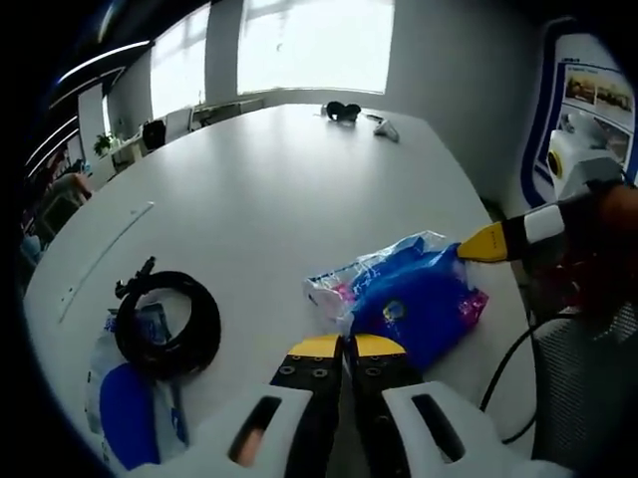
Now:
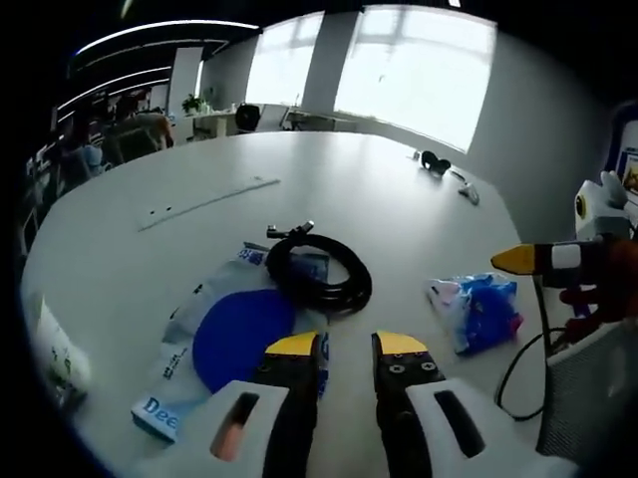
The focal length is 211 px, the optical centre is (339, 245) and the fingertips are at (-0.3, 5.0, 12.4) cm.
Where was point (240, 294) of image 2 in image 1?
[111, 374]
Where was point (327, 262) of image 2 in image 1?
[161, 312]
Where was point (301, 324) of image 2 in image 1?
[158, 400]
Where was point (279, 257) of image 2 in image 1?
[124, 321]
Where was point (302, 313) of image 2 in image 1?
[155, 386]
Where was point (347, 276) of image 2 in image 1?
[186, 322]
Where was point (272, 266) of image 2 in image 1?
[118, 335]
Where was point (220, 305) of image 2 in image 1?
[104, 391]
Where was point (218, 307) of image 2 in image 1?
[103, 393]
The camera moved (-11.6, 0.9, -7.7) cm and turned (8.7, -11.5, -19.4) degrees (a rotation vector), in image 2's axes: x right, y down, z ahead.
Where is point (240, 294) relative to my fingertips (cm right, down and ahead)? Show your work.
In image 1: (111, 374)
Lens distortion: too large to triangulate
Estimated depth ≈ 16.9 cm
Right of the camera ≈ -8.7 cm
Down from the camera ≈ 4.3 cm
From the fingertips = (right, down, depth) − fingertips = (-8.7, 4.3, 16.9) − (-0.3, 5.0, 12.4) = (-8.4, -0.7, 4.5) cm
Would closing now pinch that exact spot? no
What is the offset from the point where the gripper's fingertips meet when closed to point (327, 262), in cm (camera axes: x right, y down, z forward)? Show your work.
In image 1: (161, 312)
Lens distortion: too large to triangulate
Estimated depth ≈ 21.6 cm
Right of the camera = (x − centre x) × depth / focal length = (327 − 339) × 21.6 / 211 = -1.2 cm
Down from the camera = (y − centre y) × depth / focal length = (262 − 245) × 21.6 / 211 = 1.7 cm
From the fingertips = (right, down, depth) − fingertips = (-1.2, 1.7, 21.6) − (-0.3, 5.0, 12.4) = (-0.9, -3.3, 9.2) cm
Would closing now pinch that exact spot? no
